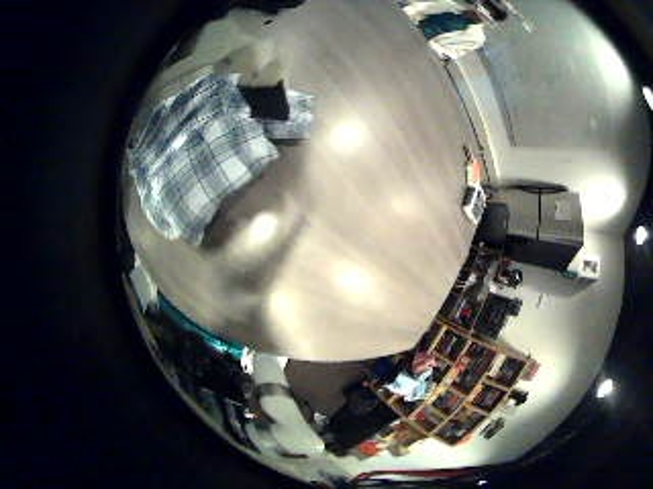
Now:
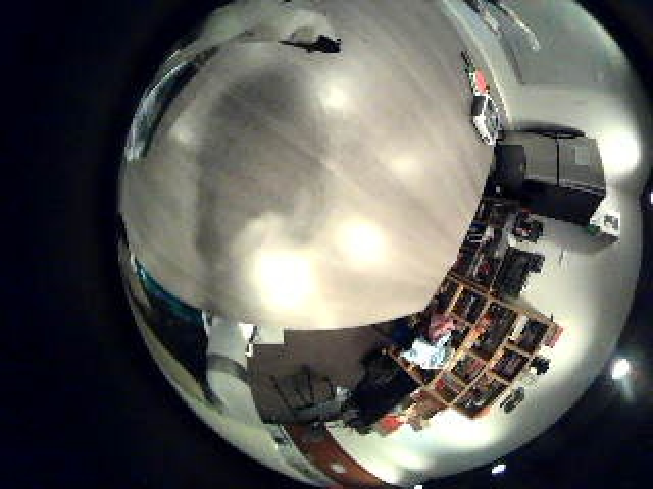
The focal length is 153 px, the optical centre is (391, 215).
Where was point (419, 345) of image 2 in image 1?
[402, 378]
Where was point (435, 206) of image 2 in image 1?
[428, 278]
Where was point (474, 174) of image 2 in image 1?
[458, 249]
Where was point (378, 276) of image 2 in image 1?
[387, 326]
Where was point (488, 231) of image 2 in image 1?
[472, 277]
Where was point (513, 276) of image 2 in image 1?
[492, 319]
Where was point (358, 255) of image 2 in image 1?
[378, 315]
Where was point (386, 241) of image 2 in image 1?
[395, 305]
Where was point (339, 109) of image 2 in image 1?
[380, 231]
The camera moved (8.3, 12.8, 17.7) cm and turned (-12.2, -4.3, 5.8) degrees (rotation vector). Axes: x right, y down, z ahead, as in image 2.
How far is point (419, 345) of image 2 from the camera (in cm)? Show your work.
Same point in image 1: (402, 378)
Lens distortion: too large to triangulate
Estimated depth ≈ 96.0 cm
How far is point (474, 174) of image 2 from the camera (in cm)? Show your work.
Same point in image 1: (458, 249)
Lens distortion: too large to triangulate
Estimated depth ≈ 51.3 cm
